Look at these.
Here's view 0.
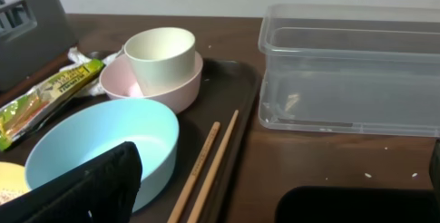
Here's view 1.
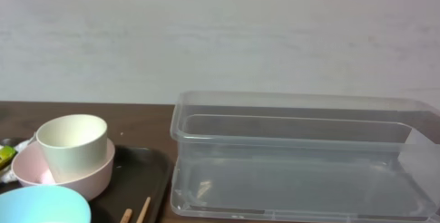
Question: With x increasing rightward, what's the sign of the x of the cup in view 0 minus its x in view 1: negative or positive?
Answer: positive

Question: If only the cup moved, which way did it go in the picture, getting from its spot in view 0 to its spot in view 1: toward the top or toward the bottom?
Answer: toward the bottom

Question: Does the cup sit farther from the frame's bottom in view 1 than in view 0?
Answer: no

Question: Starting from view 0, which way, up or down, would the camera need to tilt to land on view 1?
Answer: up

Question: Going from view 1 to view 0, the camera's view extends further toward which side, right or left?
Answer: left

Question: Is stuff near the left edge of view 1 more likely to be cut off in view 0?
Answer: no

